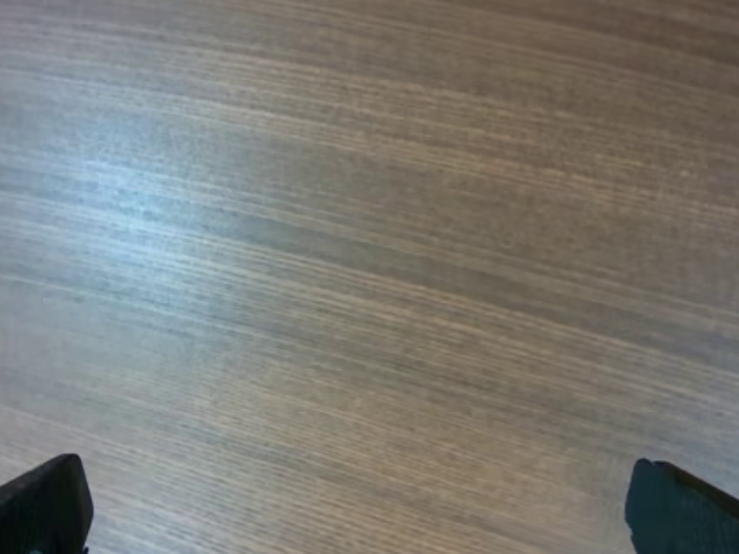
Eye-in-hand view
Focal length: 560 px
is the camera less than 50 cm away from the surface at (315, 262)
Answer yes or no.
Yes
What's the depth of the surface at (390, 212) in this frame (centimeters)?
27 cm
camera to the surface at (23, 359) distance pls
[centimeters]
29 cm
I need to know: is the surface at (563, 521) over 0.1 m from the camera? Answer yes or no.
Yes
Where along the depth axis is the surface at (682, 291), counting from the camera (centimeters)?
24 cm
